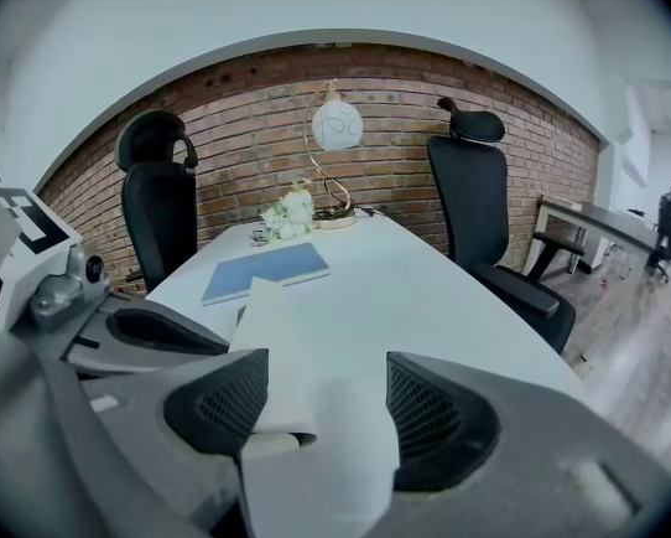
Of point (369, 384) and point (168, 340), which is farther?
point (369, 384)

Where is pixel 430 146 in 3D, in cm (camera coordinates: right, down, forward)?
(31.5, -39.6, 51.2)

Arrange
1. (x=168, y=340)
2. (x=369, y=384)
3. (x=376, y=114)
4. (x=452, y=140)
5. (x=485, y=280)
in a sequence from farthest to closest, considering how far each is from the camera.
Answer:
1. (x=376, y=114)
2. (x=452, y=140)
3. (x=485, y=280)
4. (x=369, y=384)
5. (x=168, y=340)

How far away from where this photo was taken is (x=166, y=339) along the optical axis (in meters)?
0.107

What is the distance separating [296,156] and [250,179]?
0.693 feet

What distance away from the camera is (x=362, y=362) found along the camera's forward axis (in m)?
0.165

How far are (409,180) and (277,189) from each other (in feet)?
1.869

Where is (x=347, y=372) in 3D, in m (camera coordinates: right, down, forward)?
(0.011, 0.093, 0.157)

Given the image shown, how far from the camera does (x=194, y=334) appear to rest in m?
0.112

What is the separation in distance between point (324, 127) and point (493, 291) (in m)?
0.562

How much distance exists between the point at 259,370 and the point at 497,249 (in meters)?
0.981

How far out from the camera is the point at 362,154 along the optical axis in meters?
0.686

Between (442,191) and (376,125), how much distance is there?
381 millimetres

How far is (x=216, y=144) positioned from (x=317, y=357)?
0.869 m

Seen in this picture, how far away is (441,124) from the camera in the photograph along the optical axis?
641 millimetres

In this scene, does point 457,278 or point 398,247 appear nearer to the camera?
point 457,278

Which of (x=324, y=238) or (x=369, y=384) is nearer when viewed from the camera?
(x=369, y=384)

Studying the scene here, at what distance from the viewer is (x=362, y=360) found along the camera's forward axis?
16.7 cm

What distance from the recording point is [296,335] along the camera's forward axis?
201 mm

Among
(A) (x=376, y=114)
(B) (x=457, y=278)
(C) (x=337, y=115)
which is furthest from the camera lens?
(A) (x=376, y=114)

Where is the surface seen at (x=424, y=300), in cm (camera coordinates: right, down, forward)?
(11.4, 4.1, 23.0)

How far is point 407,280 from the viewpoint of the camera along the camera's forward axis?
27.0 centimetres

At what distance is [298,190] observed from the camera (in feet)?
1.531
